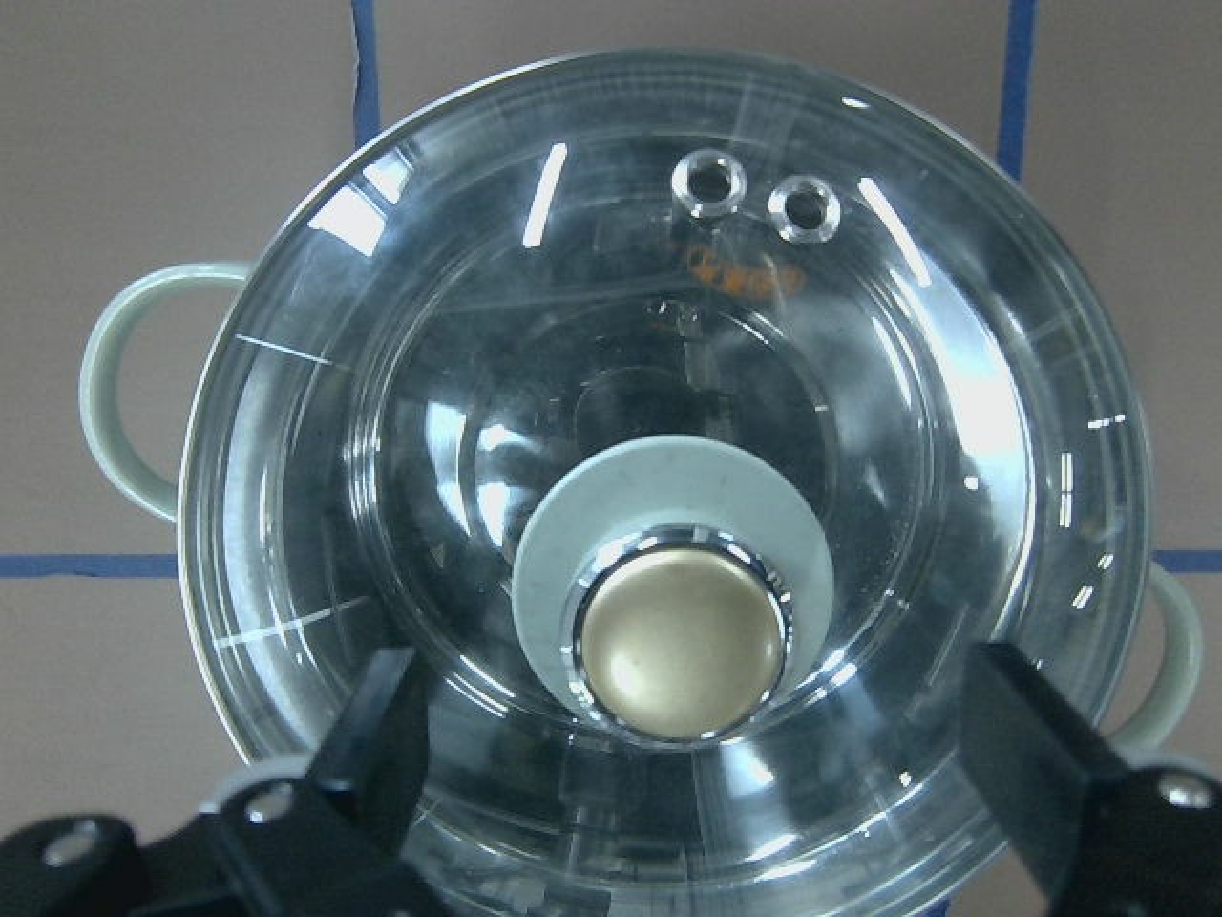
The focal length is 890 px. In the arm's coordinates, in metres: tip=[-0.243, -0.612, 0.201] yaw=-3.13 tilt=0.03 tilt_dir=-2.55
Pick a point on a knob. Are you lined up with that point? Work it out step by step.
Knob: at (684, 639)
Where the gripper would land: (690, 668)
Offset right in the image ≈ -0.001 m
Offset up in the image ≈ 0.005 m
Image right, in the arm's axes = (cos(yaw), sin(yaw)) = (cos(-3.13), sin(-3.13)) = (-1.000, -0.012)
Image up, in the arm's axes = (-sin(yaw), cos(yaw)) = (0.012, -1.000)
Move = offset right × image right + offset up × image up = -0.001 × (-1.000, -0.012) + 0.005 × (0.012, -1.000) = (0.001, -0.005) m
New position = tip + move = (-0.243, -0.612) + (0.001, -0.005) = (-0.242, -0.617) m
Distance to move = √(0.001² + (-0.005)²) = 0.005 m
Lined up (within 0.02 m)? 0.005 < 0.02, so yes
